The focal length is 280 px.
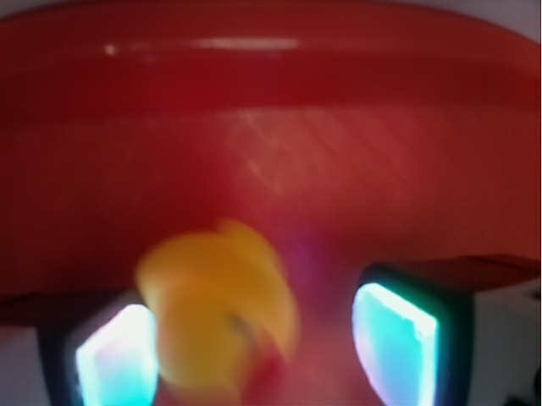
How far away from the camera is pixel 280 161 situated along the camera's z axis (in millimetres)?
83

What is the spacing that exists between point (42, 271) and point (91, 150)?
3.6 cm

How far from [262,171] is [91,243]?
0.052m

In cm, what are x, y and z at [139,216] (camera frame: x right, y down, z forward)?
(-3.3, 0.3, 7.8)

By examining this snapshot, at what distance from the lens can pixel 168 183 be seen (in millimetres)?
79

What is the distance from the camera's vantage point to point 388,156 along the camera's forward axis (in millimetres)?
87

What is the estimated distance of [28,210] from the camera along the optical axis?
7.1 centimetres

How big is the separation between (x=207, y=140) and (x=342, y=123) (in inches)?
1.61

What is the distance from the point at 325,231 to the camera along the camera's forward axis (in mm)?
88

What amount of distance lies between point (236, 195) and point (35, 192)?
55 mm

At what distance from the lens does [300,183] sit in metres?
0.085

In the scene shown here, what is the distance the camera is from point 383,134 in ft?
0.283

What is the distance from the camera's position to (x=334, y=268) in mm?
89

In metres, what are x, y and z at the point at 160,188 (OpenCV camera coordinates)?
(-0.027, -0.005, 0.079)

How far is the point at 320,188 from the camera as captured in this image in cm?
8.6

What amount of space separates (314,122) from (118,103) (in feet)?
0.180

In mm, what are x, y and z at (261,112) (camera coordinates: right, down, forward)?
(1, -27, 80)
